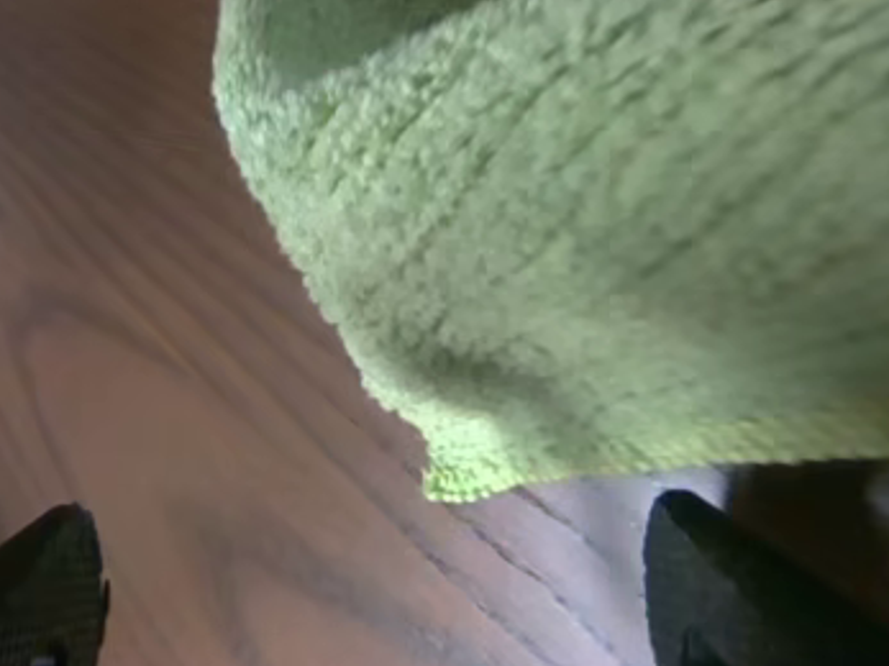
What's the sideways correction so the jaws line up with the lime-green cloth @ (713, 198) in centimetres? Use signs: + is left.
-2.8

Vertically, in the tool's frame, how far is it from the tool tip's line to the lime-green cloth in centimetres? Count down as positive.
-4.8

